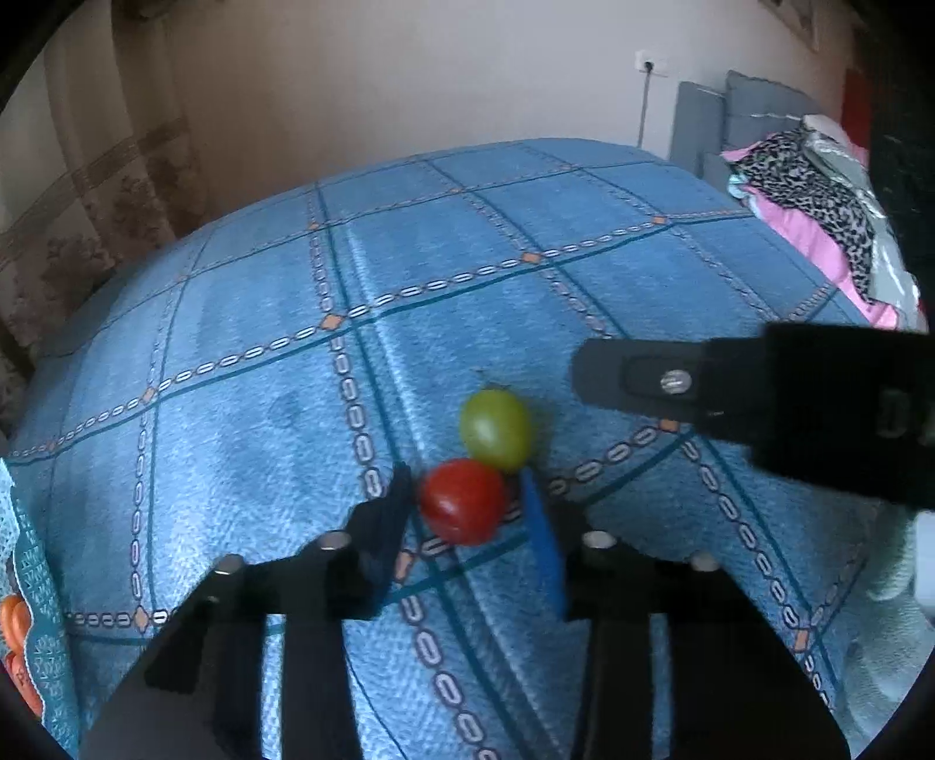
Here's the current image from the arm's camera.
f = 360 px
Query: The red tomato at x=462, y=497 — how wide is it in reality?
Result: 1.1 in
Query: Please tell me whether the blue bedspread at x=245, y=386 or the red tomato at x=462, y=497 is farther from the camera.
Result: the blue bedspread
